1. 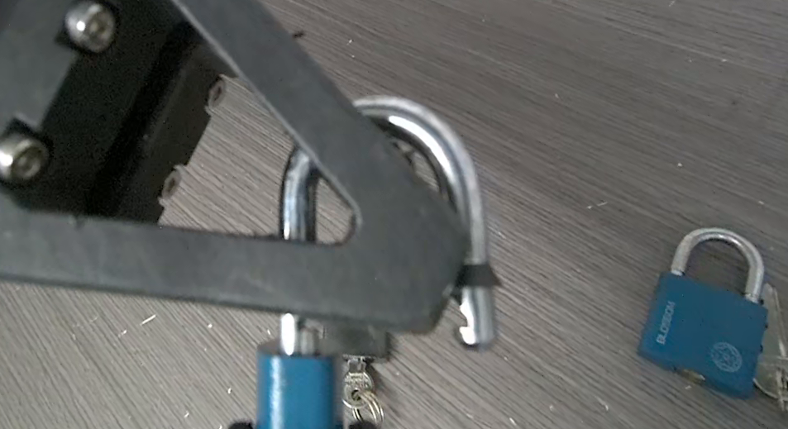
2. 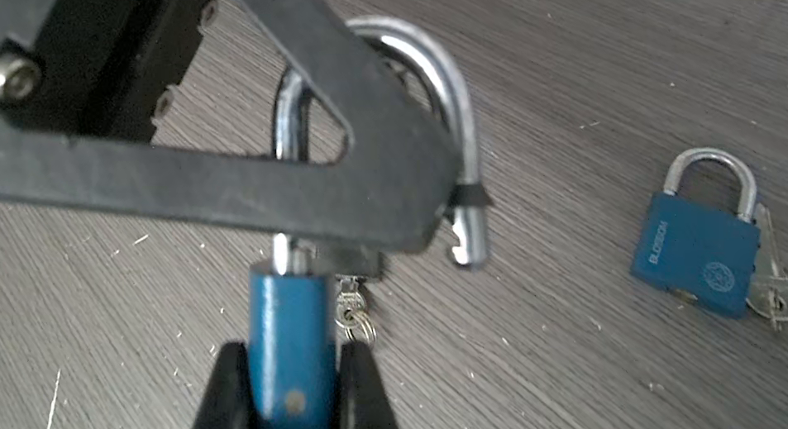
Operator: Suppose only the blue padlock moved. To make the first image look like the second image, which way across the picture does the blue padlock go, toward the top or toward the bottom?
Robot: toward the top
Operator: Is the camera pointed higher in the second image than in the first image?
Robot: no
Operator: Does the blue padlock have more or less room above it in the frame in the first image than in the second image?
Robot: more
